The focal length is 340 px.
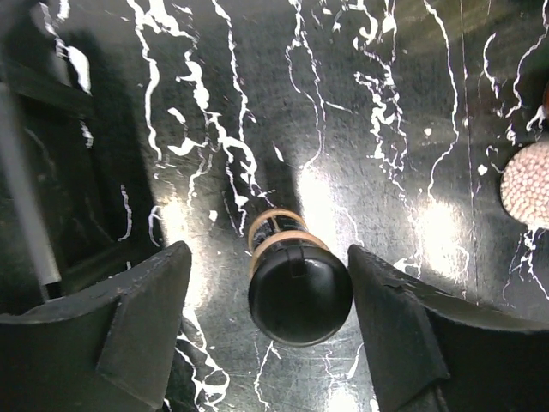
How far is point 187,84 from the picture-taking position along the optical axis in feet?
0.685

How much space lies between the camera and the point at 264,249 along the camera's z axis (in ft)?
0.478

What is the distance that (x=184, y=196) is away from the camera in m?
0.220

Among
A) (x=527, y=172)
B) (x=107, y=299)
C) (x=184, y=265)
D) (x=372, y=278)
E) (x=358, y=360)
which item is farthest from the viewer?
(x=358, y=360)

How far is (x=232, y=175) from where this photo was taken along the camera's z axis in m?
0.220

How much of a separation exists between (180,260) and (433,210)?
0.594 ft

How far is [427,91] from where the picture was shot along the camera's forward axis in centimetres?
22.0

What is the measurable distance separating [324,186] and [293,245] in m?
0.103

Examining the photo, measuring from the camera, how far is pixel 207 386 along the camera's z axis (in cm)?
24.3

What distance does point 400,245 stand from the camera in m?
0.236

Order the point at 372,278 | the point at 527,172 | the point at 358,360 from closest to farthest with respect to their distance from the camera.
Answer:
the point at 372,278 < the point at 527,172 < the point at 358,360

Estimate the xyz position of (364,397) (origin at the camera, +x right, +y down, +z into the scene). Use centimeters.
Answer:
(6.8, 14.5, 25.4)

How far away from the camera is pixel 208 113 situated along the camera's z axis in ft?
0.697

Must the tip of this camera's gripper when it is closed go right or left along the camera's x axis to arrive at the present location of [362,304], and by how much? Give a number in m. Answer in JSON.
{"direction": "right", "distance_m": 0.035}

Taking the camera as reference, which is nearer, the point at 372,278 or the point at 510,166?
the point at 372,278

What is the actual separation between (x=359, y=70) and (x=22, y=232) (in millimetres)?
203

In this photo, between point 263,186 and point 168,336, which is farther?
point 263,186

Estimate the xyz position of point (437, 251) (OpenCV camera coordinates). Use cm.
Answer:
(11.7, 3.1, 23.9)

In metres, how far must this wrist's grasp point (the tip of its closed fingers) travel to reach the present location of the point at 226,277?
0.092

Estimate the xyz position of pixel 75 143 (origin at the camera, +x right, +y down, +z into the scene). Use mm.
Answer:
(-116, -38, 191)

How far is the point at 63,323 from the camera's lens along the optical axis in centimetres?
5.8

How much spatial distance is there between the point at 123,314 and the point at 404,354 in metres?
0.073

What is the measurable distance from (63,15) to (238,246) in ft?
0.580

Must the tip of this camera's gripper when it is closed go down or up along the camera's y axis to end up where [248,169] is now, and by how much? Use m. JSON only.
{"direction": "up", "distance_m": 0.045}

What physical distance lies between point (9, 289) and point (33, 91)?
143 millimetres

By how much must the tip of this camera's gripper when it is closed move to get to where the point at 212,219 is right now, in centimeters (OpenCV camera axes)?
(-4.0, -1.3, 7.4)

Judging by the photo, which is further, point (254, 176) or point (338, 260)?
point (254, 176)
